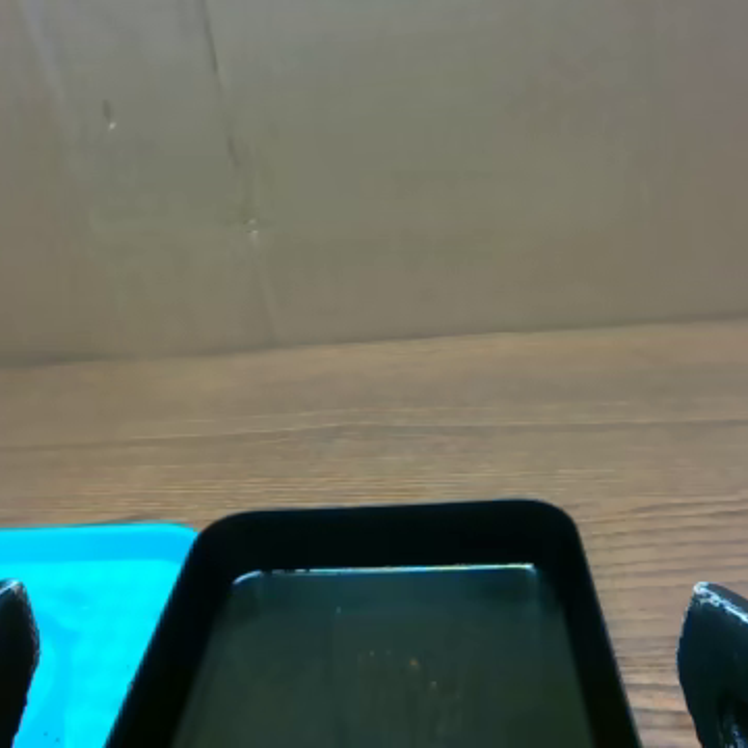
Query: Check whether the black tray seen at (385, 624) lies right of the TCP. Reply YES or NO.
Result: YES
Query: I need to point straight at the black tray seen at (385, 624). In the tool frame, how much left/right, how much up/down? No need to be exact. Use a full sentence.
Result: The sideways and vertical offset from the gripper's axis to the black tray seen at (385, 624) is 1 centimeter to the right and 17 centimeters down.
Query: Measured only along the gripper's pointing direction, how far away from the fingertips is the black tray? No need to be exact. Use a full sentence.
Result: Projected onto the approach axis, the distance from the fingertips to the black tray comes to 17 centimeters.
